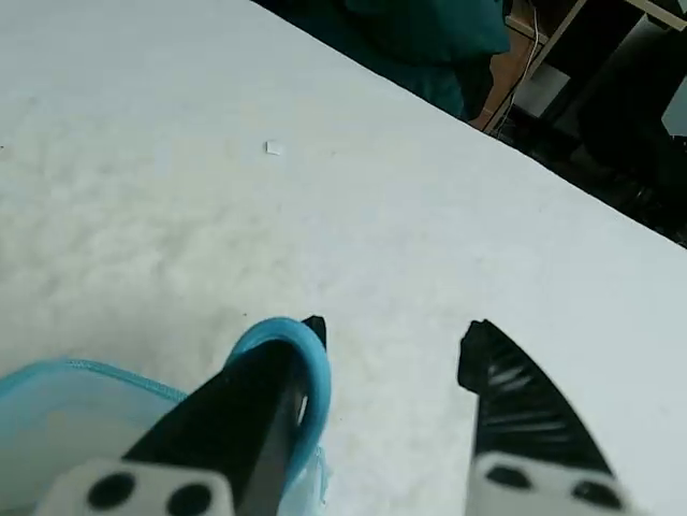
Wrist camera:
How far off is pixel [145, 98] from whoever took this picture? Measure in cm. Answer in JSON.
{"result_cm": 33.1}
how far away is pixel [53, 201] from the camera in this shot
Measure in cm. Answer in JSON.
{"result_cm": 26.4}
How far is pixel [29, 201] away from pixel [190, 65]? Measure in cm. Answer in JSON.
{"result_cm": 16.6}
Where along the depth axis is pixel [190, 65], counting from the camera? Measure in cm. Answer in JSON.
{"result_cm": 36.9}
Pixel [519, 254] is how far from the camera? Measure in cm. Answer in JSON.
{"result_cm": 36.7}
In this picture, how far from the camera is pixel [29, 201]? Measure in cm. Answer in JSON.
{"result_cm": 26.0}
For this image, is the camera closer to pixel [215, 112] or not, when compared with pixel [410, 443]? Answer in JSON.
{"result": false}
